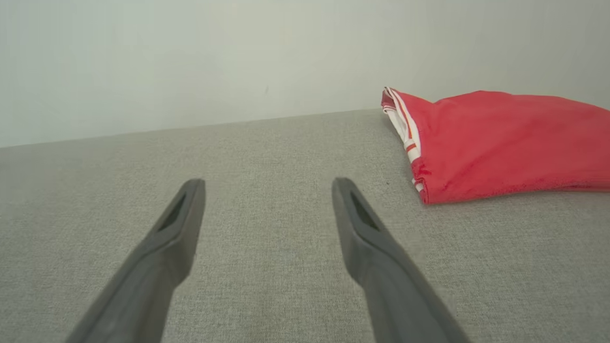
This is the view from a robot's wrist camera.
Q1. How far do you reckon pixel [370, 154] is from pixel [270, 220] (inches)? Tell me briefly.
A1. Best guess: 5.1 inches.

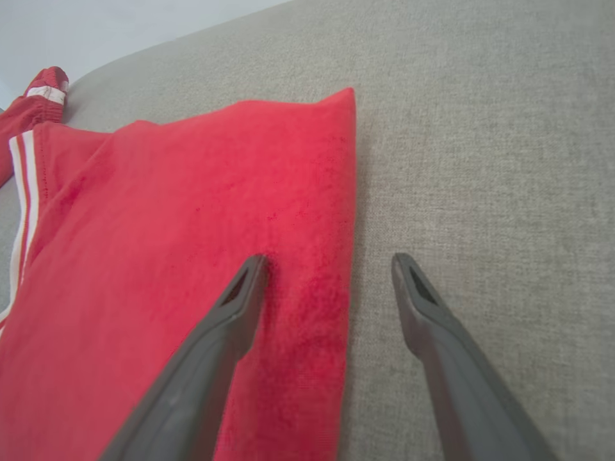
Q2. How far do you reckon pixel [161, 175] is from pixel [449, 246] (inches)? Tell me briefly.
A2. Best guess: 5.3 inches.

